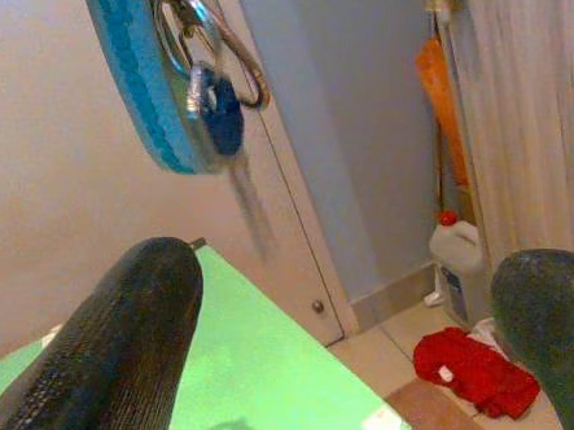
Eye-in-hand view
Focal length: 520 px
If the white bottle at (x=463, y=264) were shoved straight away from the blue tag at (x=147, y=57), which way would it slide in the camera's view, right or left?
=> Right
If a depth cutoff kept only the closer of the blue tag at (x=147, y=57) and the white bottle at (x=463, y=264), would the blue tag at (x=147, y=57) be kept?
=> Yes
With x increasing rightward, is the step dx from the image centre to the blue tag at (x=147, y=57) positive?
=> No
